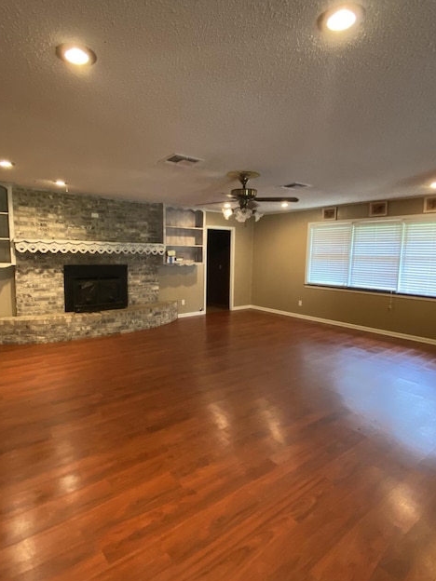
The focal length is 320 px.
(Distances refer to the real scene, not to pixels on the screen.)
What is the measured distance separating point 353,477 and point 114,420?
6.55ft

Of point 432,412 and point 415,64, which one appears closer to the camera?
point 415,64

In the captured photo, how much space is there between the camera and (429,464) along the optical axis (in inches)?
96.3

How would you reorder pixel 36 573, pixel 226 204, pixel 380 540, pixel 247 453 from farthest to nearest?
pixel 226 204 > pixel 247 453 > pixel 380 540 > pixel 36 573

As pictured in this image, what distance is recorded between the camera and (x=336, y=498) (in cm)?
208

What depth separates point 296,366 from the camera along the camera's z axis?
4.44 meters

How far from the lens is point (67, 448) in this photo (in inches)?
97.7

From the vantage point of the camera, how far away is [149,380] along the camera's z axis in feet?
12.6

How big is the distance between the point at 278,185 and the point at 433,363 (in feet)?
11.2

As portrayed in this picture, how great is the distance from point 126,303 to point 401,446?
509cm

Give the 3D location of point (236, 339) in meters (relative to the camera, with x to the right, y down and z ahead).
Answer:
(0.30, 0.86, 5.73)

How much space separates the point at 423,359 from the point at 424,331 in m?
1.12

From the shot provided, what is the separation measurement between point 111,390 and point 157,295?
3.53m

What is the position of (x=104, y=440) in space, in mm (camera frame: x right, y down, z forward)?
(-928, 1224, 2594)

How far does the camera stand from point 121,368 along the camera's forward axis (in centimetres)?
421

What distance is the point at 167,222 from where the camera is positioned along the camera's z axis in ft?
22.7

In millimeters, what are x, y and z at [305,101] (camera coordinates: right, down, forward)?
(566, -1239, 2151)

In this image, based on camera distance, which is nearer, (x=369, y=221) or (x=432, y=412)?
(x=432, y=412)

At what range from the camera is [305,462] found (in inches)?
95.3

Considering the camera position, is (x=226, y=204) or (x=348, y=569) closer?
(x=348, y=569)

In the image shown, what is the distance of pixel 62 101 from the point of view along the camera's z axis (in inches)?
83.1

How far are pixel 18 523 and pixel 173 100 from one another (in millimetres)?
2720

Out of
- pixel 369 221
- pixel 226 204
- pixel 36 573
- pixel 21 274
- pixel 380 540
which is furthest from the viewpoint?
pixel 369 221
